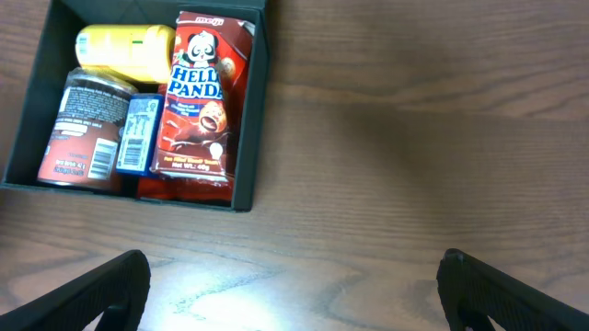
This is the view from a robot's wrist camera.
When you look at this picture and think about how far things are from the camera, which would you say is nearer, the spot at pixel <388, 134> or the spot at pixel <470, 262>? spot at pixel <470, 262>
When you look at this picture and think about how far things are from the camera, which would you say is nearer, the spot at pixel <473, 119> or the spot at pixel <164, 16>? spot at pixel <164, 16>
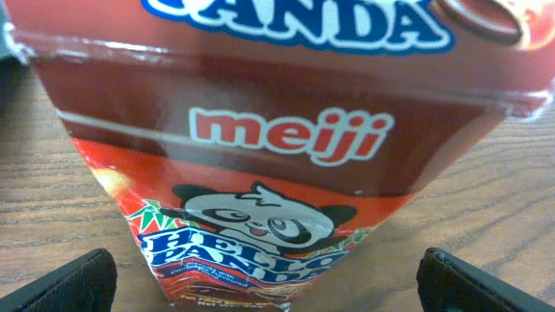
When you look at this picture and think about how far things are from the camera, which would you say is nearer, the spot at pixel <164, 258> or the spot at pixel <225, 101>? spot at pixel <225, 101>
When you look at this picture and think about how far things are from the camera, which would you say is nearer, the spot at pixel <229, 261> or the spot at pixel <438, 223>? spot at pixel <229, 261>
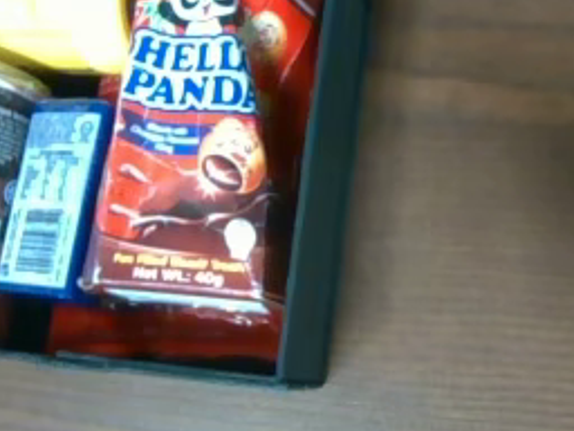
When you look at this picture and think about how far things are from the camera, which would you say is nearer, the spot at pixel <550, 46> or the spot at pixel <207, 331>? spot at pixel <207, 331>
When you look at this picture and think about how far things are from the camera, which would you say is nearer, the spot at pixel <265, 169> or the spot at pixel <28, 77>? spot at pixel <265, 169>
